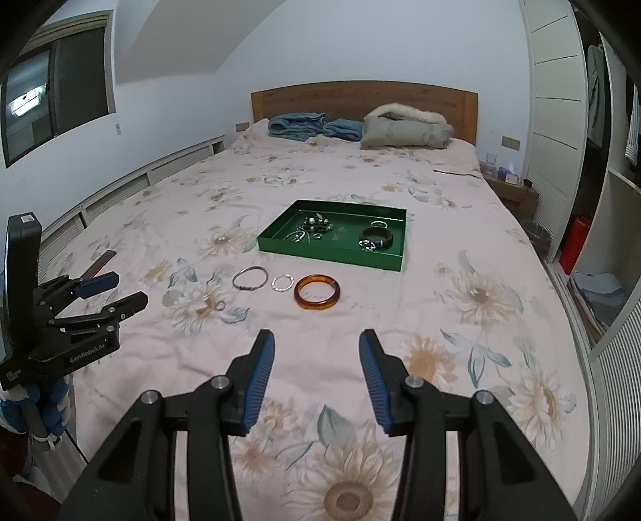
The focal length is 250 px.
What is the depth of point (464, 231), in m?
0.54
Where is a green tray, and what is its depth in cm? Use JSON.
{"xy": [328, 257], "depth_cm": 47.3}
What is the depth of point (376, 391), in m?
0.08
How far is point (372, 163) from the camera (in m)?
1.07
